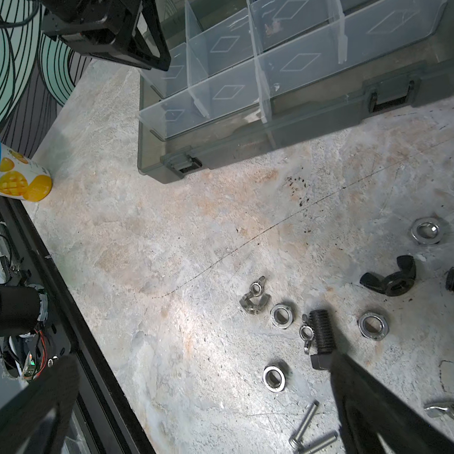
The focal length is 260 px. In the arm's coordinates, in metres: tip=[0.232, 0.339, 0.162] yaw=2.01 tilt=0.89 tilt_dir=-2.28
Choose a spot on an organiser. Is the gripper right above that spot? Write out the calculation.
Organiser: at (295, 59)
Where the gripper would land: (278, 340)
Gap right in the picture ≈ 0.048 m
Gap up in the picture ≈ 0.235 m
Picture right, in the arm's axes = (cos(yaw), sin(yaw)) = (cos(2.01), sin(2.01)) = (-0.425, 0.905)
Picture up, in the arm's axes = (-sin(yaw), cos(yaw)) = (-0.905, -0.425)
Move = gap right × picture right + gap up × picture up = 0.048 × (-0.425, 0.905) + 0.235 × (-0.905, -0.425) = (-0.233, -0.056) m
New position = tip + move = (0.232, 0.339) + (-0.233, -0.056) = (-0.001, 0.283) m
Length of the move = √((-0.233)² + (-0.056)²) = 0.240 m
Lined up (within 0.02 m)? 0.240 ≥ 0.02, so no
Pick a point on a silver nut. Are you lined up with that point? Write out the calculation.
Silver nut: at (426, 232)
Where the gripper would land: (278, 340)
Gap right in the picture ≈ 0.121 m
Gap up in the picture ≈ 0.077 m
Picture right, in the arm's axes = (cos(yaw), sin(yaw)) = (cos(2.01), sin(2.01)) = (-0.425, 0.905)
Picture up, in the arm's axes = (-sin(yaw), cos(yaw)) = (-0.905, -0.425)
Move = gap right × picture right + gap up × picture up = 0.121 × (-0.425, 0.905) + 0.077 × (-0.905, -0.425) = (-0.121, 0.077) m
New position = tip + move = (0.232, 0.339) + (-0.121, 0.077) = (0.111, 0.416) m
Length of the move = √((-0.121)² + 0.077²) = 0.143 m
Lined up (within 0.02 m)? 0.143 ≥ 0.02, so no
